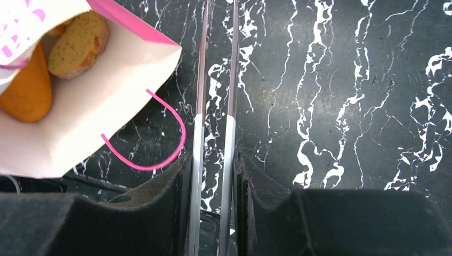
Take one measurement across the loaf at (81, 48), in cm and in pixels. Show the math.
Physical span ≈ 5.1 cm
Endpoints: (63, 34), (95, 59)
Span in pixels = √((95 − 63)² + (59 − 34)²) = 41 px
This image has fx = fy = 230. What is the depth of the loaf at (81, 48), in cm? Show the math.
Depth = focal length × physical span ÷ span in pixels = 230 × 5.1 ÷ 41 = 28.6 cm
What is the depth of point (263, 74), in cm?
33.0
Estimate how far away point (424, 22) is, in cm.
29.5
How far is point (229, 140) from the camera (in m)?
0.143
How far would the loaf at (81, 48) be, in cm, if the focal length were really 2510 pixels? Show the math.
Depth = focal length × physical span ÷ span in pixels = 2510 × 5.1 ÷ 41 = 312.2 cm
